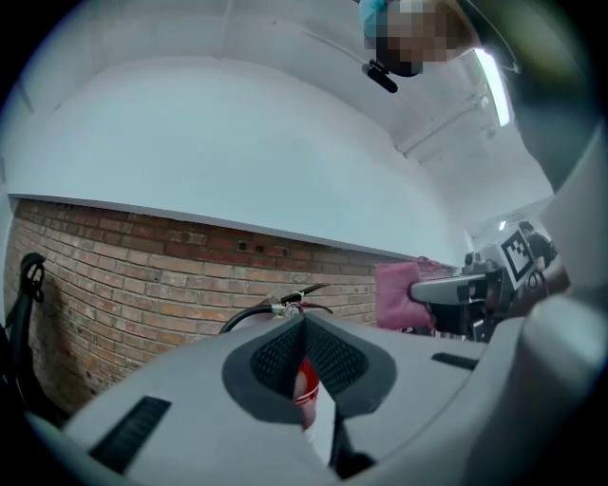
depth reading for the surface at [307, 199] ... 62.0 cm
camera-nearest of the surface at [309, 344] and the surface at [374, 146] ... the surface at [309, 344]
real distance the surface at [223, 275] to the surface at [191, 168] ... 44.9 cm
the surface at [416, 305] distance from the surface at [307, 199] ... 56.0 cm
